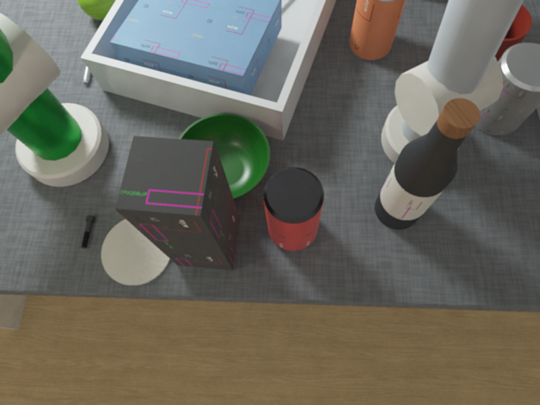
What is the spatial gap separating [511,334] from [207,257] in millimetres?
995

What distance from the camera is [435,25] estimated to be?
680 millimetres

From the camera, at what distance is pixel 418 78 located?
45.8 cm

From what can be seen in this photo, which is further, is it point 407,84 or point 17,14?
point 17,14

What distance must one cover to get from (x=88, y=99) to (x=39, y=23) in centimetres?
19.3

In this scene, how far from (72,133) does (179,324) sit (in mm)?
738

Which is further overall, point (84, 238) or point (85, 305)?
point (85, 305)

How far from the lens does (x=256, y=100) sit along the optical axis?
21.78 inches

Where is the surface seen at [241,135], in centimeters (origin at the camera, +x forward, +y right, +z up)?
(59.8, -4.0, 9.6)

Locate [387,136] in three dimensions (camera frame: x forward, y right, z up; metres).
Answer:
(0.574, 0.160, 0.091)

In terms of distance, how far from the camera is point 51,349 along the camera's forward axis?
3.795 ft

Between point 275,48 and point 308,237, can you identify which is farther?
point 275,48

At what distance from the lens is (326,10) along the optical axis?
0.644 m

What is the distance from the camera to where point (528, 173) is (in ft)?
1.901

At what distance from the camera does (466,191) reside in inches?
22.59

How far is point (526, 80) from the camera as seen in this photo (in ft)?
1.656

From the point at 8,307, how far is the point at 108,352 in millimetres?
294
